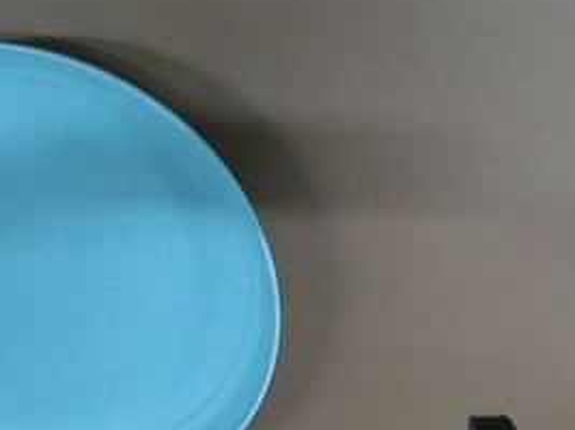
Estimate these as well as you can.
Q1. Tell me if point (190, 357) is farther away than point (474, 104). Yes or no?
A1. yes

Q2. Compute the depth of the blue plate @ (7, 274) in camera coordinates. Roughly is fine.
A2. 33 cm

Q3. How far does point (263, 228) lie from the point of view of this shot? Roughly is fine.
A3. 32 cm

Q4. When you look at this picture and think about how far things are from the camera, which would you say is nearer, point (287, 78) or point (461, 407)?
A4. point (287, 78)

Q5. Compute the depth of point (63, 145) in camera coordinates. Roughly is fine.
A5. 30 cm

